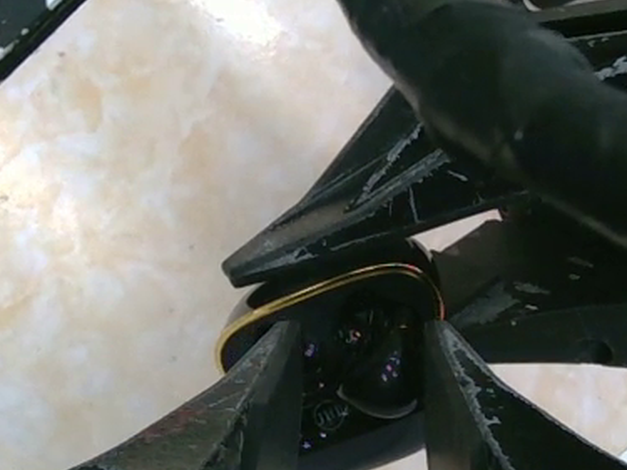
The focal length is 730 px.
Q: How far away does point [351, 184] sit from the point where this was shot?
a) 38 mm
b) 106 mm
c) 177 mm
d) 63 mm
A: c)
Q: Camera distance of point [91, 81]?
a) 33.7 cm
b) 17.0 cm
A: a)
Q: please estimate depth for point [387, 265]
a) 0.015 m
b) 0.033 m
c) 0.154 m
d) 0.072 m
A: c)
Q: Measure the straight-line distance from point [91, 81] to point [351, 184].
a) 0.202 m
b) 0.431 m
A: a)
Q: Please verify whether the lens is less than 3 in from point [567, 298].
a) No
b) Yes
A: a)
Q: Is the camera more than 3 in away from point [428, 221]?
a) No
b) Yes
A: b)
